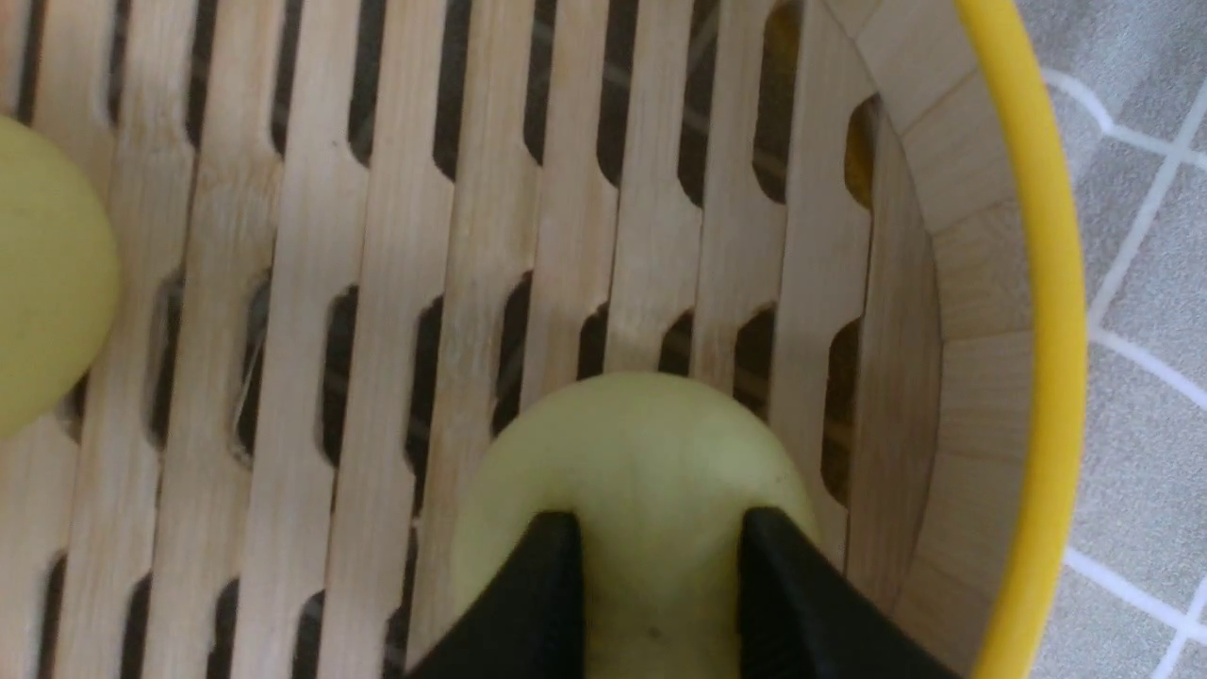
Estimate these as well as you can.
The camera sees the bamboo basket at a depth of 14.1 cm.
